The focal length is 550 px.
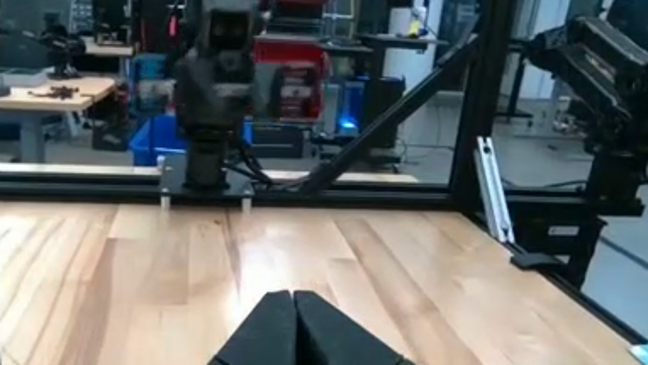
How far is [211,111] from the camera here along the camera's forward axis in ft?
1.79

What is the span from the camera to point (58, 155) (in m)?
2.04

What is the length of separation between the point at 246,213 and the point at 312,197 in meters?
0.10

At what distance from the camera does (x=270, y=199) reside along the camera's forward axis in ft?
2.46

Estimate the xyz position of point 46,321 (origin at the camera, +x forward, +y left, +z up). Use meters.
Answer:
(0.418, 0.228, -0.114)

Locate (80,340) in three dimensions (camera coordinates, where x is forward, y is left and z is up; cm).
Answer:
(40.1, 19.0, -12.3)

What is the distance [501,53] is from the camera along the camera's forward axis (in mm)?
758

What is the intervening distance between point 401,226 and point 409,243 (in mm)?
52

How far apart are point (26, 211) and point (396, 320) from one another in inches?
18.38

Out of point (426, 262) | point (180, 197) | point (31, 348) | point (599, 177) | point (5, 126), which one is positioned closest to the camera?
point (31, 348)

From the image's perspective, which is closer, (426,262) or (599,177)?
(426,262)

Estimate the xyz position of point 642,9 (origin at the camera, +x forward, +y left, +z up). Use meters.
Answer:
(4.882, -2.498, 1.363)

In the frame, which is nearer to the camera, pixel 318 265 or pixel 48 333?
pixel 48 333

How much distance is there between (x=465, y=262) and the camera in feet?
2.10

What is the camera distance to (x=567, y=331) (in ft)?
1.67

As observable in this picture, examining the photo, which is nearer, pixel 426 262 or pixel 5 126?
pixel 426 262

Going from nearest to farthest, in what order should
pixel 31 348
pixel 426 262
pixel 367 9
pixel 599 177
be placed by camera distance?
pixel 31 348
pixel 426 262
pixel 599 177
pixel 367 9

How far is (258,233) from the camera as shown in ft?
2.15

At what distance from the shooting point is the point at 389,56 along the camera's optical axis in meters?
3.99

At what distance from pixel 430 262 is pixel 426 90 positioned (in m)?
0.24

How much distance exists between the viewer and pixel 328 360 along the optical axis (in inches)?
2.96

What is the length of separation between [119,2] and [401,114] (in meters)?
3.63

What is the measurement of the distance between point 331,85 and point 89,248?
345.5 centimetres
